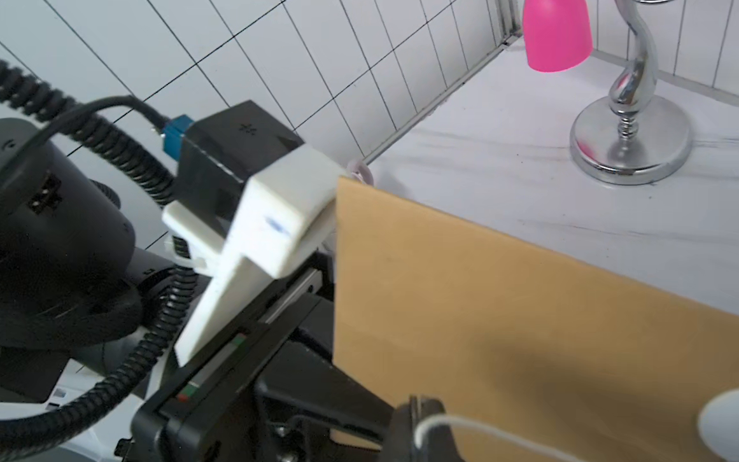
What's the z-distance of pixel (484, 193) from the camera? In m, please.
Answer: 0.610 meters.
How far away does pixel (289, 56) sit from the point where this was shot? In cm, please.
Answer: 64.8 centimeters.
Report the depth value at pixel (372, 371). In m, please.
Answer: 0.162 meters.
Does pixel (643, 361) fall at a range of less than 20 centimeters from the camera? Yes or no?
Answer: Yes.
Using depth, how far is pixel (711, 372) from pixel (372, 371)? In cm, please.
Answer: 10.4 centimeters.
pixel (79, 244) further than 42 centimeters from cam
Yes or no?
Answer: No.
